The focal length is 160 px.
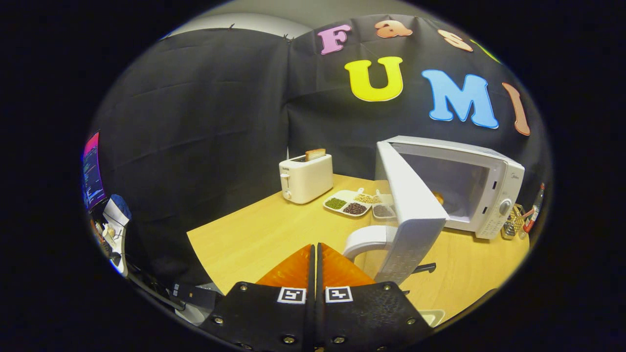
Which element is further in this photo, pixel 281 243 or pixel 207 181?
pixel 207 181

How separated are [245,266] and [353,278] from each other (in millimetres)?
291

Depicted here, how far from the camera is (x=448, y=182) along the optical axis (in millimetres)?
410

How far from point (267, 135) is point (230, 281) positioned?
84.7cm

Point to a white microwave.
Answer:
(481, 187)

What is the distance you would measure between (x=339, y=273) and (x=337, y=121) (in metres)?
0.83

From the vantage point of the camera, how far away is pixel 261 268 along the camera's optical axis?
27.2 centimetres

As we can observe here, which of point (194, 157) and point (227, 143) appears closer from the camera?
point (194, 157)

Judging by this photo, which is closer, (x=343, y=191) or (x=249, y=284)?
(x=249, y=284)

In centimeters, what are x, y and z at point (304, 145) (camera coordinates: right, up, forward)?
(-7.6, 25.7, 95.6)

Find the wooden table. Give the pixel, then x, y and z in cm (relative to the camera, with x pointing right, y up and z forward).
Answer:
[254, 234], at (-17.0, -16.2, 38.6)

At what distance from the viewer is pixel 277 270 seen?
9.5 cm

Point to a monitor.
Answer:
(92, 168)

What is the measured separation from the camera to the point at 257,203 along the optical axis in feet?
1.89

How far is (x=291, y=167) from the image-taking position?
0.49 meters

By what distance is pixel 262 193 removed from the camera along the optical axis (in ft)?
3.02

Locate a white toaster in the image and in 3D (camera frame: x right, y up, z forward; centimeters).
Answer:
[303, 178], at (-4.4, 1.6, 51.8)

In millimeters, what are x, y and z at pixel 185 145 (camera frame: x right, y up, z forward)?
(-594, 192, 520)

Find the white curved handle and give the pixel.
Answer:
(367, 240)

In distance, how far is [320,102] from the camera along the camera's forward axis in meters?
0.79

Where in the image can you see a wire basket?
(513,222)

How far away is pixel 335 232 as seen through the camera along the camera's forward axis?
15.54 inches

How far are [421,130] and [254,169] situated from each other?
878 mm
